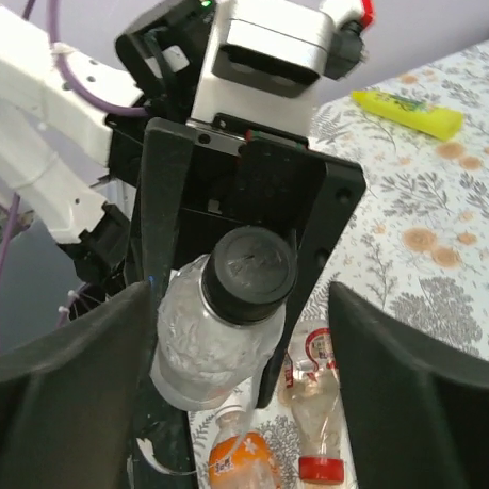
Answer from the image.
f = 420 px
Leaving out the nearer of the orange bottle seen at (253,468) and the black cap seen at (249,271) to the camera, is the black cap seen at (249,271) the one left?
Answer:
no
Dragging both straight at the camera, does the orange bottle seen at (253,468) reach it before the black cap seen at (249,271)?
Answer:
no
